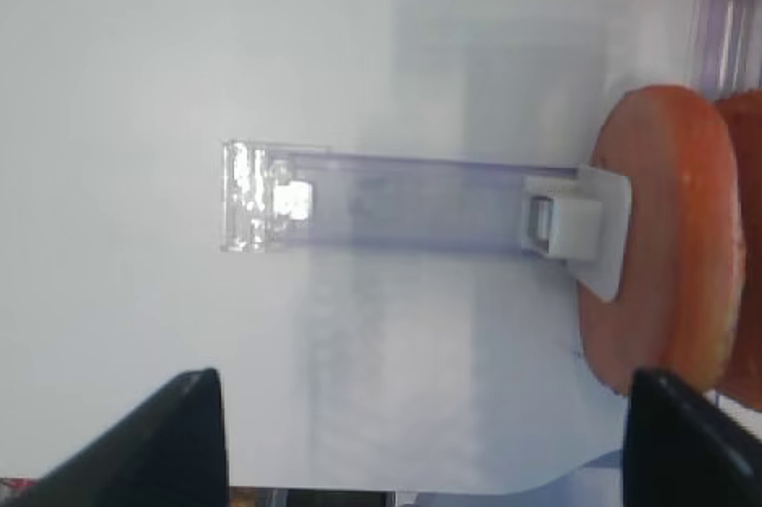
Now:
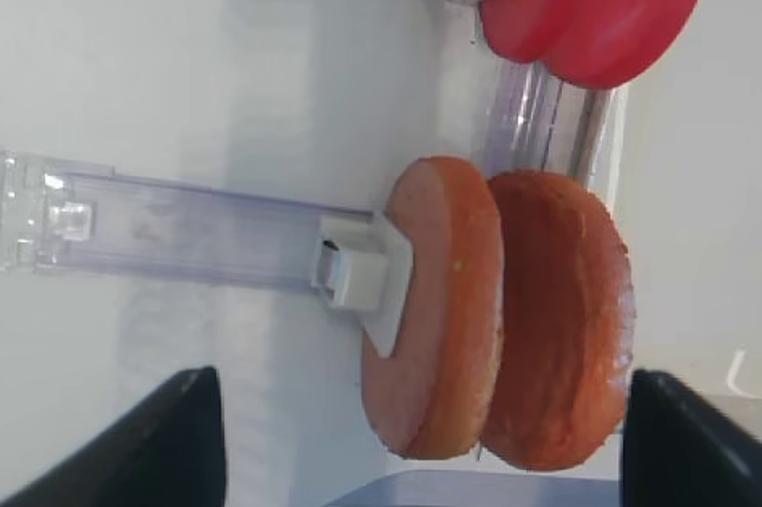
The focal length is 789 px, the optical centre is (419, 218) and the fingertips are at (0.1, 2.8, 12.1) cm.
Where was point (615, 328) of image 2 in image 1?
out of view
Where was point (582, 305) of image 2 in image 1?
out of view
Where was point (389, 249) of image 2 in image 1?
[601, 194]
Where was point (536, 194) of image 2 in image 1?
[761, 113]
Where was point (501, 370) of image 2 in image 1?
[745, 290]
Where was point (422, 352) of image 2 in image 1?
[651, 286]
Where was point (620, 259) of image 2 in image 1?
out of view
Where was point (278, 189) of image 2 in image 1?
[481, 154]
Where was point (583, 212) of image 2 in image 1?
out of view
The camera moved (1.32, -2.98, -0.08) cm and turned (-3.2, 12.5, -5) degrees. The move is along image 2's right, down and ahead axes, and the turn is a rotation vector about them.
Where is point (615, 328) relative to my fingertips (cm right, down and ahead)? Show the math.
Same point in image 1: out of view, so can't triangulate
Depth by eye ≈ 21.8 cm
Right of the camera = (x − centre x) × depth ÷ focal length = (615 − 419) × 21.8 ÷ 789 = 5.4 cm
Down from the camera = (y − centre y) × depth ÷ focal length = (328 − 218) × 21.8 ÷ 789 = 3.0 cm
From the fingertips = (right, down, depth) − fingertips = (5.4, 3.0, 21.8) − (0.1, 2.8, 12.1) = (5.3, 0.2, 9.7) cm
Between the fingers? no
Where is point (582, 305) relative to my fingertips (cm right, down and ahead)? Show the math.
Same point in image 1: out of view, so can't triangulate
Depth by eye ≈ 22.0 cm
Right of the camera = (x − centre x) × depth ÷ focal length = (582 − 419) × 22.0 ÷ 789 = 4.5 cm
Down from the camera = (y − centre y) × depth ÷ focal length = (305 − 218) × 22.0 ÷ 789 = 2.4 cm
From the fingertips = (right, down, depth) − fingertips = (4.5, 2.4, 22.0) − (0.1, 2.8, 12.1) = (4.4, -0.4, 9.9) cm
Between the fingers? no
